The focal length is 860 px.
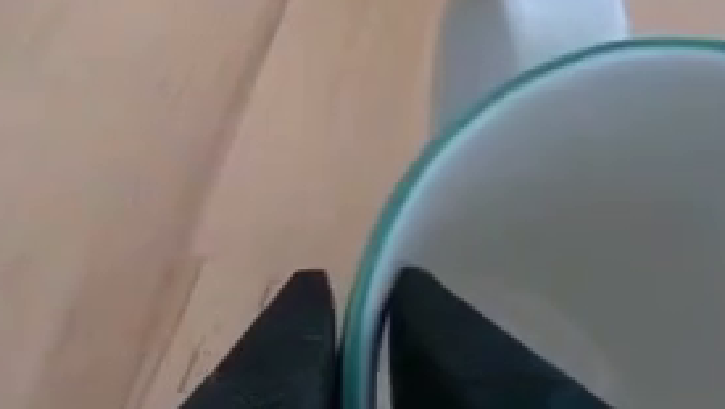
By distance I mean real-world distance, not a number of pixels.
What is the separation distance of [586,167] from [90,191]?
126 millimetres

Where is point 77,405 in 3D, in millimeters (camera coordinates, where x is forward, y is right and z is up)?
(181, -62, -43)

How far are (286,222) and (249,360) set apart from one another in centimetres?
13.2

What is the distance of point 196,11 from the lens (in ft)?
0.75

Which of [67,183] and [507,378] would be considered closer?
[507,378]

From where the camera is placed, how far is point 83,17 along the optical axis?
0.22 metres

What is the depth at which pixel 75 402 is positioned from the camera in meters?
0.18

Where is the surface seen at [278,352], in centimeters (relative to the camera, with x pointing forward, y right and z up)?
(8.0, -0.8, -1.4)

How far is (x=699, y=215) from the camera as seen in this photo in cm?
12.6

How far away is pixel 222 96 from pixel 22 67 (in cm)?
5.2

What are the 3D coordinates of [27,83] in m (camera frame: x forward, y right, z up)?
(0.209, -0.086, 0.031)

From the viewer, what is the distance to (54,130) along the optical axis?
0.674ft

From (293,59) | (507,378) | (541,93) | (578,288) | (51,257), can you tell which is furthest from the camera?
(293,59)

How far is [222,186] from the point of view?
21.0cm

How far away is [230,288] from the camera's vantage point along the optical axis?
0.655 feet

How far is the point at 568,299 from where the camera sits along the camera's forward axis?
0.457ft

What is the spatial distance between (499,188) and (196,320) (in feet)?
0.33

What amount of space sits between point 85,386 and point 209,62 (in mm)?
90

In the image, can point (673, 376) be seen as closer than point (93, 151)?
Yes

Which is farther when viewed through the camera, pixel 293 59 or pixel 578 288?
pixel 293 59

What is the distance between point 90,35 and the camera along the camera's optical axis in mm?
218

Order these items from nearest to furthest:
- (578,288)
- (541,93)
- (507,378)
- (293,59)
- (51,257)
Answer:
(507,378) < (541,93) < (578,288) < (51,257) < (293,59)

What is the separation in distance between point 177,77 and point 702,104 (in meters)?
0.14
